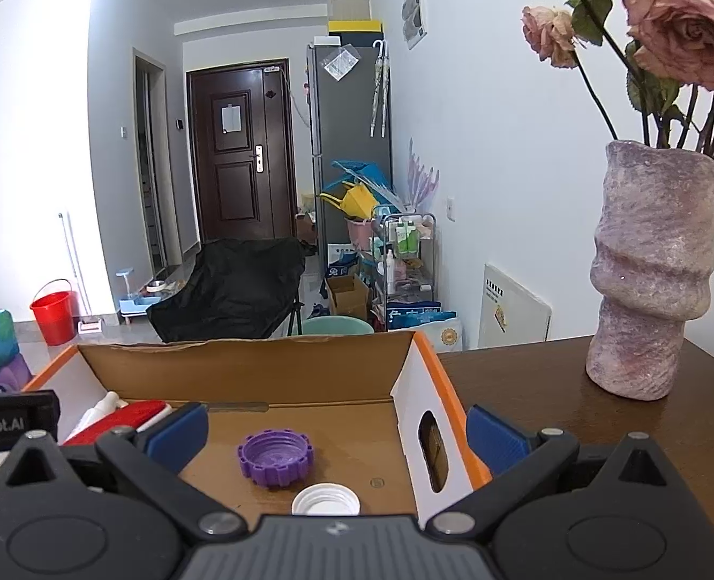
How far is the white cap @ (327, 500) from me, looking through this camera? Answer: I'd estimate 22.2 cm.
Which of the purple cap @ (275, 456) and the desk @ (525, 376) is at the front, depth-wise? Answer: The purple cap is nearer.
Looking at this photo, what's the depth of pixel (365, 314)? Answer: 209.7 cm, roughly.
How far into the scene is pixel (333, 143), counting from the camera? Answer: Depth: 269.1 cm.
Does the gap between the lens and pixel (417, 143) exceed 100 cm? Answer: Yes
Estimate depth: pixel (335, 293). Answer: I'd say 214.1 cm.
